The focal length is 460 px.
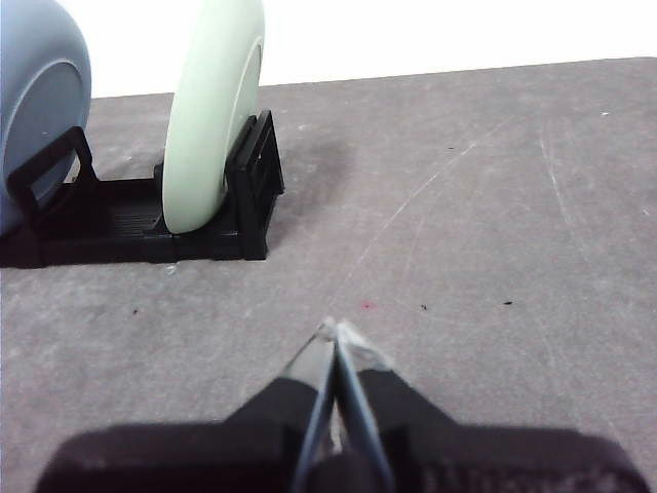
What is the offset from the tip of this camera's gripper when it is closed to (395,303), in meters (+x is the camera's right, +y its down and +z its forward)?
(0.039, 0.013, 0.171)

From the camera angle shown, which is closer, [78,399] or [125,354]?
[78,399]

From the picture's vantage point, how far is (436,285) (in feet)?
1.033

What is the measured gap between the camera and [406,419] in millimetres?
80

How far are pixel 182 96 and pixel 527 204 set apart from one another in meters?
0.278

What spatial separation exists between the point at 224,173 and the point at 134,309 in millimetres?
113

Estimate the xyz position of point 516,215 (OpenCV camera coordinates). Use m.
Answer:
(0.145, -0.024, 0.375)

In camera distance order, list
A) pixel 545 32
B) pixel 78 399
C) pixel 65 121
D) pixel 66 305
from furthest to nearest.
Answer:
pixel 545 32, pixel 65 121, pixel 66 305, pixel 78 399

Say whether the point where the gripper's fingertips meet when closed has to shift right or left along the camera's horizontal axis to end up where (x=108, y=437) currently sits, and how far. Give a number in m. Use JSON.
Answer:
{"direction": "left", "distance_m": 0.027}

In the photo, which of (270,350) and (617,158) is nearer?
(270,350)

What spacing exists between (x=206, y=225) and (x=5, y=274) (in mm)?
169

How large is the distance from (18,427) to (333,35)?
626mm

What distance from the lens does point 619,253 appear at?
1.062 feet

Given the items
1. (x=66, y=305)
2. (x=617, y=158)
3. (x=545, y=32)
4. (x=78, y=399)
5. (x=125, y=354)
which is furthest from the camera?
(x=545, y=32)

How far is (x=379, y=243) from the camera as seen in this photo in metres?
0.361

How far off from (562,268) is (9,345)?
36.9 cm

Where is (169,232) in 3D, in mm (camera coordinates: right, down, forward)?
(-127, -10, 354)

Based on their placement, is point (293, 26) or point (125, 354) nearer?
point (125, 354)

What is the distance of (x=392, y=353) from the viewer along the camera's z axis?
10.63 inches

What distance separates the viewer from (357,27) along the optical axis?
68.3 centimetres

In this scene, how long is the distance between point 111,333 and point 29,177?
14.7 cm

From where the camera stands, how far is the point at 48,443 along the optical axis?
9.42 inches

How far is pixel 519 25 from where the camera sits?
0.673 metres

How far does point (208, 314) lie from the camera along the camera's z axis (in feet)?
1.018

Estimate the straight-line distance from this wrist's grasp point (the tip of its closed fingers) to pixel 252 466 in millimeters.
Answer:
82

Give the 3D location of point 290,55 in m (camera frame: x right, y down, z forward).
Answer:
(-0.071, -0.289, 0.709)

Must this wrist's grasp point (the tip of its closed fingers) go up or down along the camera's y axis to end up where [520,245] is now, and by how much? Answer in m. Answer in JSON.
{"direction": "up", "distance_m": 0.025}
